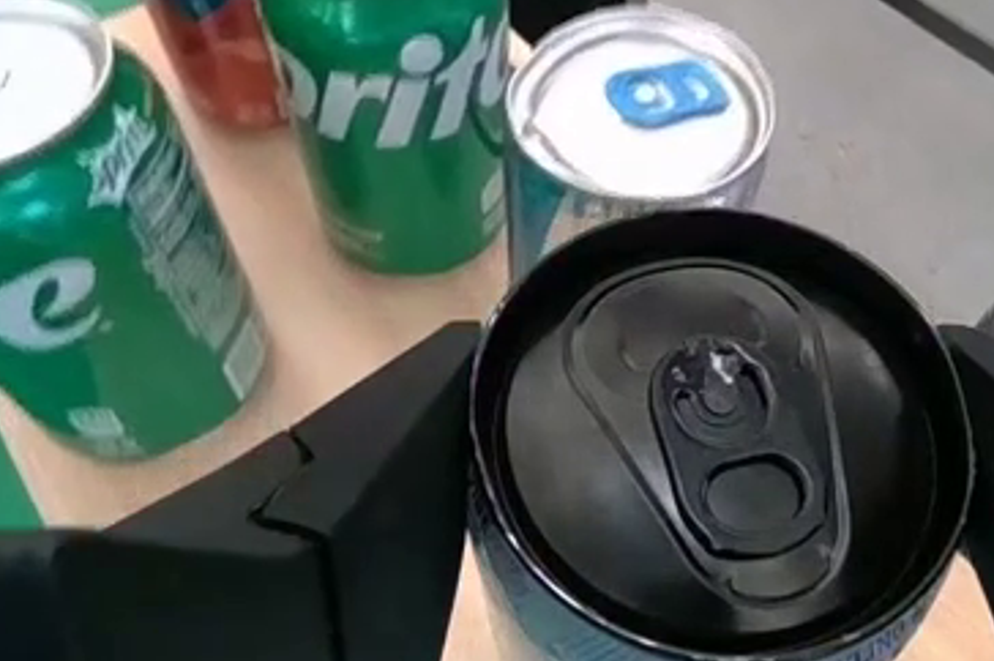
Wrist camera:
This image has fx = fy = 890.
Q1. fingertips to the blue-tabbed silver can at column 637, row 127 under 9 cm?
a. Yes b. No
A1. a

